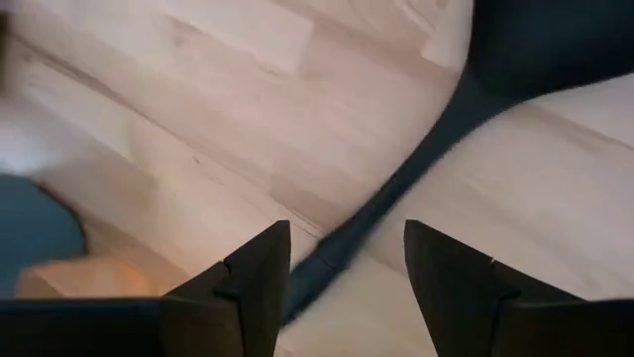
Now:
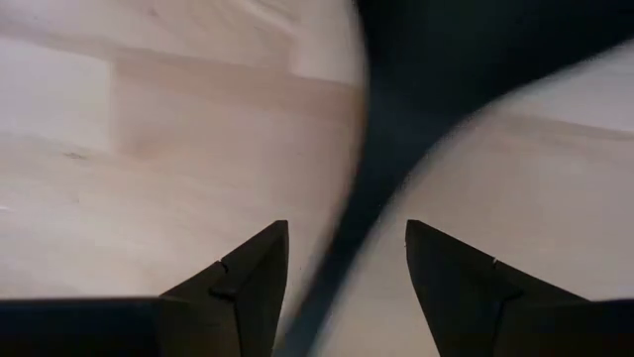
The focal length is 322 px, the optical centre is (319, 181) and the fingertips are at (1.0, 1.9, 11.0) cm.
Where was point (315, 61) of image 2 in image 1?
[437, 52]
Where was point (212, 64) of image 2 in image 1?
[374, 39]
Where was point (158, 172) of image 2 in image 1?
[317, 93]
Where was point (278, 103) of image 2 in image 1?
[406, 71]
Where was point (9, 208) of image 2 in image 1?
[216, 94]
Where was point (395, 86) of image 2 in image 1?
[480, 76]
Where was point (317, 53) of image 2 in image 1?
[440, 47]
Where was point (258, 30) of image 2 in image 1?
[409, 26]
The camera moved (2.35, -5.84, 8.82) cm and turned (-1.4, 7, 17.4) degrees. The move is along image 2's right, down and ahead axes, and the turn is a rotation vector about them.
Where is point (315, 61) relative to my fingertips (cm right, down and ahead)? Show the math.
Match in image 1: (437, 52)
Lens distortion: small
Corrected for the turn = (437, 52) rotated by (1.4, -7, -17.4) degrees = (352, 24)
Disparity in x = 352 - 315 = 37 px
Pixels from centre = 352 - 319 = 33 px
Depth = (focal length * move right - pixels from centre * move ahead) / disparity = (322 * 2.35 - 33 * 8.82) / 37 = (756.7 - 291.06) / 37 = 465.64 / 37 = 12.6 cm
Right of the camera = (x - centre x) * depth / focal length = (315 - 319) * 12.6 / 322 = -0.2 cm
Down from the camera = (y - centre y) * depth / focal length = (61 - 181) * 12.6 / 322 = -4.7 cm
From the fingertips = (right, down, depth) - fingertips = (-0.2, -4.7, 12.6) - (1.0, 1.9, 11.0) = (-1.2, -6.6, 1.6) cm
If I closed now, would that point be between the fingertips? no
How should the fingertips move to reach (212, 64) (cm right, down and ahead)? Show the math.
Match in image 1: (374, 39)
Lens distortion: small
Corrected for the turn = (374, 39) rotated by (1.4, -7, -17.4) degrees = (289, 26)
Disparity in x = 289 - 212 = 77 px
Pixels from centre = 289 - 319 = -30 px
Depth = (focal length * move right - pixels from centre * move ahead) / disparity = (322 * 2.35 - (-30) * 8.82) / 77 = (756.7 - (-264.6)) / 77 = 1021.3 / 77 = 13.3 cm
Right of the camera = (x - centre x) * depth / focal length = (212 - 319) * 13.3 / 322 = -4.4 cm
Down from the camera = (y - centre y) * depth / focal length = (64 - 181) * 13.3 / 322 = -4.8 cm
From the fingertips = (right, down, depth) - fingertips = (-4.4, -4.8, 13.3) - (1.0, 1.9, 11.0) = (-5.4, -6.7, 2.3) cm
If I closed now, would that point be between the fingertips? no
